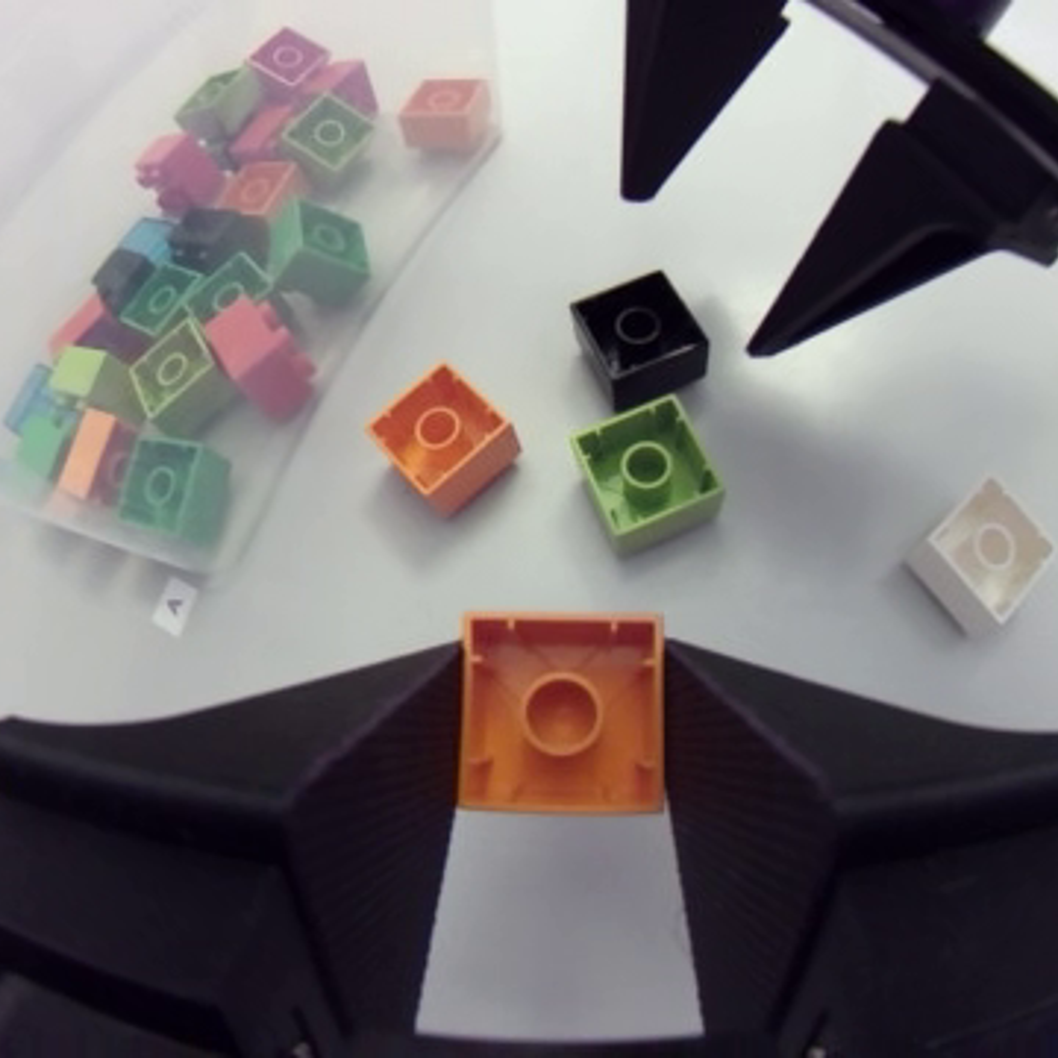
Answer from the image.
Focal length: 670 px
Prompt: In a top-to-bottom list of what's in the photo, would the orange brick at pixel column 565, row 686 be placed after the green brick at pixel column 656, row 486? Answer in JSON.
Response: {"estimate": "yes"}

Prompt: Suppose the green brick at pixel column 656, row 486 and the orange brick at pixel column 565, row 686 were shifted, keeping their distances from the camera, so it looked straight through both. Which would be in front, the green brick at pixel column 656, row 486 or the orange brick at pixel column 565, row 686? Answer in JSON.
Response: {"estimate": "the orange brick"}

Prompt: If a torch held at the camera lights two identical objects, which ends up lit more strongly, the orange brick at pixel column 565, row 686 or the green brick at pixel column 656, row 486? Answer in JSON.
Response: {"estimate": "the orange brick"}

